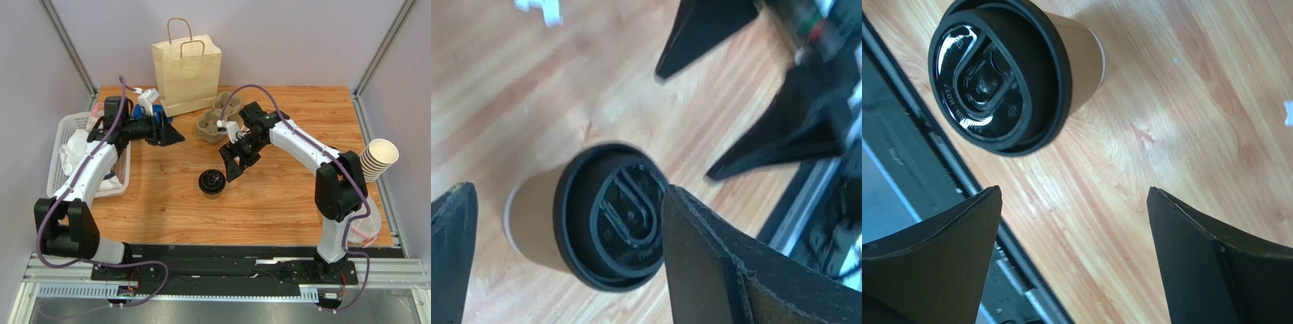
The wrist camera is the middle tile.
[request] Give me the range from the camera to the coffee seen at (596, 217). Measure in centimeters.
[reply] Around 30.3 cm
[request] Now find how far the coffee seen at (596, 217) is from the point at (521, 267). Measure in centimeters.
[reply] Around 10.5 cm
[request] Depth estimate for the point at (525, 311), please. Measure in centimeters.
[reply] Around 37.5 cm
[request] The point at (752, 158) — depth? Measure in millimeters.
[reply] Around 313 mm
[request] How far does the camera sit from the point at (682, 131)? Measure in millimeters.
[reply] Around 510 mm
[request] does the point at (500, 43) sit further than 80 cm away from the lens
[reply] No
